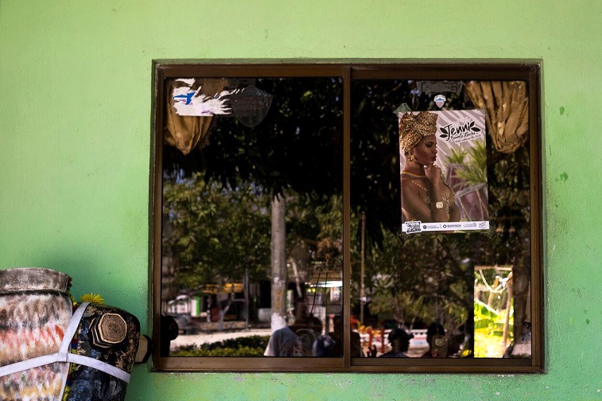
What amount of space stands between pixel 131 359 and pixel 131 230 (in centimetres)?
69

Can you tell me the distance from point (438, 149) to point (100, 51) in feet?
5.49

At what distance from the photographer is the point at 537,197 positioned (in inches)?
141

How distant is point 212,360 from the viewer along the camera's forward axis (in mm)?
3554

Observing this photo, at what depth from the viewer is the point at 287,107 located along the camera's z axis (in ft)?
12.9

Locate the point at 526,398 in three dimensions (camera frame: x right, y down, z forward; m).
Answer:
(1.01, 0.88, 3.38)

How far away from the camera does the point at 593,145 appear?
356 centimetres

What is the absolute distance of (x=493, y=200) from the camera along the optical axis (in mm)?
3799

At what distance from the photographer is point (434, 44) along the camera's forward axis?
12.0ft

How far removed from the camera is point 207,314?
4.01 meters

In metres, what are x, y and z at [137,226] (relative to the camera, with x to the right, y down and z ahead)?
(-0.75, 0.12, 3.58)

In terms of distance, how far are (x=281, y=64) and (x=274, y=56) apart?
64mm

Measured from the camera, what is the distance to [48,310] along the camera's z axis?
3.05m

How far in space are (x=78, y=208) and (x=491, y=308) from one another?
2065 millimetres

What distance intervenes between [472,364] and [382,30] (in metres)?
1.60

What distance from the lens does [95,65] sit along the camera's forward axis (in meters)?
3.72

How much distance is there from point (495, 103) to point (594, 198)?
673 mm

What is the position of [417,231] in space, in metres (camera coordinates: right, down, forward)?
(0.58, 0.16, 3.86)
